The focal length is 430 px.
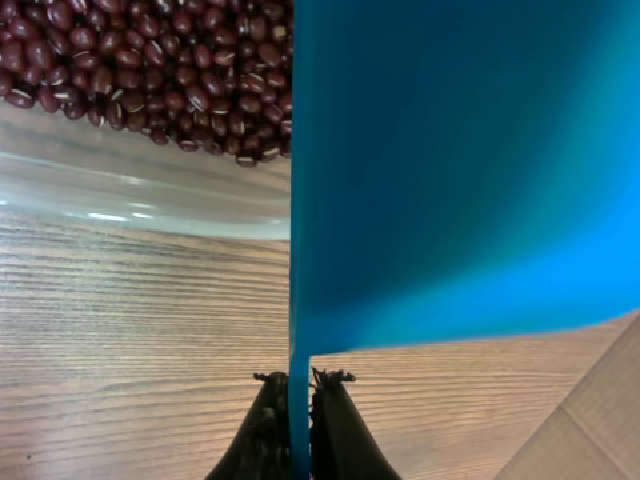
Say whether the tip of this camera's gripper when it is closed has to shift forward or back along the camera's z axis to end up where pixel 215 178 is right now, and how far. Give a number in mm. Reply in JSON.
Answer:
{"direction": "forward", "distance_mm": 99}

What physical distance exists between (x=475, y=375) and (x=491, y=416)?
96 mm

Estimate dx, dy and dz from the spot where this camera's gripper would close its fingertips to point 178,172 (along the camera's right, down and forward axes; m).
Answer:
(-0.060, -0.064, 0.091)

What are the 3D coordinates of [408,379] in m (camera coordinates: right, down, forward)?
(0.071, 0.111, 0.345)

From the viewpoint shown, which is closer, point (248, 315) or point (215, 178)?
point (215, 178)

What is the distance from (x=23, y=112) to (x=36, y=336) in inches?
4.30

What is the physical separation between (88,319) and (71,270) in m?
0.03

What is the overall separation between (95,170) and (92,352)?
0.10 m

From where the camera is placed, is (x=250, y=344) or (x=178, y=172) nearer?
(x=178, y=172)

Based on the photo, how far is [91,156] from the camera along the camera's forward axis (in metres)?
0.17

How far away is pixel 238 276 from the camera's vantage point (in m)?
0.23

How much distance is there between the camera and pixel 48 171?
16.7 cm

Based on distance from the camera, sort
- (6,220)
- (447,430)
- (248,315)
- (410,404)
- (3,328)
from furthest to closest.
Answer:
(447,430), (410,404), (248,315), (3,328), (6,220)

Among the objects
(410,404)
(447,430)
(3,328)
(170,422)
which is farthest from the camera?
(447,430)

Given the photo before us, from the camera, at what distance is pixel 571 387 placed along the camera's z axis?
476mm

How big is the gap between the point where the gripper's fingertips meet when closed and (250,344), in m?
0.17

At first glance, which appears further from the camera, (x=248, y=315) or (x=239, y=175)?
(x=248, y=315)

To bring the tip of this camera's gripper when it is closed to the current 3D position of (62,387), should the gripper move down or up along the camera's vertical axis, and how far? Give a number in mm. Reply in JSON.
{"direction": "down", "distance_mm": 43}

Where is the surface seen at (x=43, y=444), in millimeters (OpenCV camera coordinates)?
(-157, 116, 242)

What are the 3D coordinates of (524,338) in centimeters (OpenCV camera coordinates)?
(17.8, 8.5, 37.6)

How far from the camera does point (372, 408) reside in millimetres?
350

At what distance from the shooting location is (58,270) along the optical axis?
0.19 meters

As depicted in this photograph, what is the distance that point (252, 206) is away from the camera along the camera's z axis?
0.683 feet

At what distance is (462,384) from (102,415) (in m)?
0.28

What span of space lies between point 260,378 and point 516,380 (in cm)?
27.1

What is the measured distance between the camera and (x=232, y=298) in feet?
0.77

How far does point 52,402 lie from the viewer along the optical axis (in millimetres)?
228
